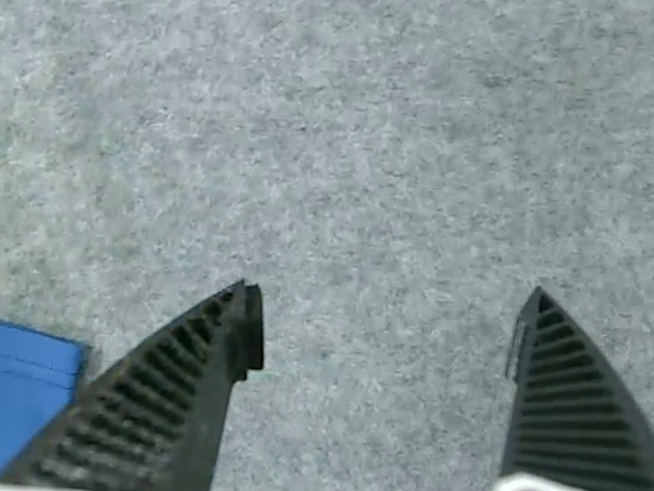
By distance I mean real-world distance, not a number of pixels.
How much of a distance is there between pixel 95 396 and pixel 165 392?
1.0 centimetres

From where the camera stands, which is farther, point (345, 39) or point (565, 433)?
point (345, 39)

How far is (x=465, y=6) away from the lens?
303 millimetres

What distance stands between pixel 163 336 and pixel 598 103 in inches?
10.20

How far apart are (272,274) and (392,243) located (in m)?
0.056

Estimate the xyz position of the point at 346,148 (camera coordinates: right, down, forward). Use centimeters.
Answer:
(0.9, -4.5, 29.3)

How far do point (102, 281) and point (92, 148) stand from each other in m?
0.062

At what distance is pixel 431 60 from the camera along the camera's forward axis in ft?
0.981

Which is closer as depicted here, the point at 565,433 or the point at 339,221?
the point at 565,433

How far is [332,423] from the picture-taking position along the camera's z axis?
28.1 centimetres

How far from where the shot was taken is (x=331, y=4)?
0.300 m

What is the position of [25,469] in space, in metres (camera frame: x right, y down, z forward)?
(-0.039, 0.029, 0.083)

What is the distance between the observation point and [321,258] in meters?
0.288

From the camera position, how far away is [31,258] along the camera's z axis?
0.935ft

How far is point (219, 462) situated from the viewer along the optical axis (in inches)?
10.98

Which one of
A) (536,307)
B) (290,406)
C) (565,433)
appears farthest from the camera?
(290,406)

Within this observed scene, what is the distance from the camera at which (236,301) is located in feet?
0.414

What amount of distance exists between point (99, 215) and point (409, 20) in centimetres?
17.2

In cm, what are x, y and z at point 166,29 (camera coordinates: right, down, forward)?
(-7.6, -10.3, 29.6)

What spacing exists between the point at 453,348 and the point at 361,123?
0.110 m

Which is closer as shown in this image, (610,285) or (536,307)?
(536,307)

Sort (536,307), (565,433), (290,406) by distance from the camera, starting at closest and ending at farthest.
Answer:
(565,433) → (536,307) → (290,406)

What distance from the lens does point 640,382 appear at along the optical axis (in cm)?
28.8
